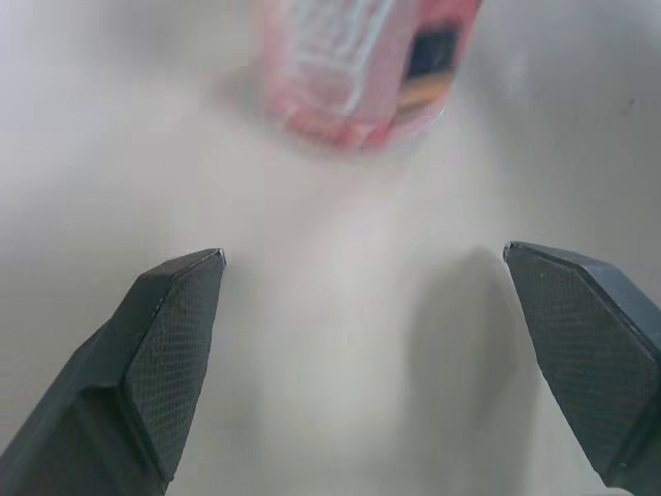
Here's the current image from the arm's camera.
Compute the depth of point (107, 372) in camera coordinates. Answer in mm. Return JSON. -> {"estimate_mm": 57}
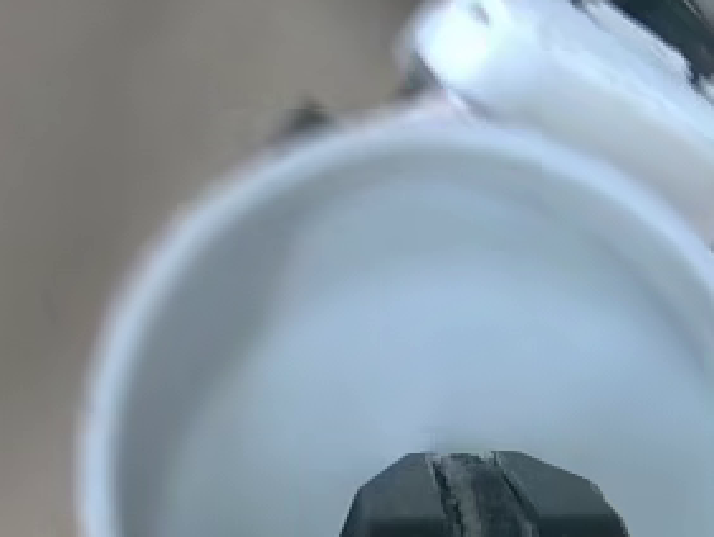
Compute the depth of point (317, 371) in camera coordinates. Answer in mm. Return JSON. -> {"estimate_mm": 101}
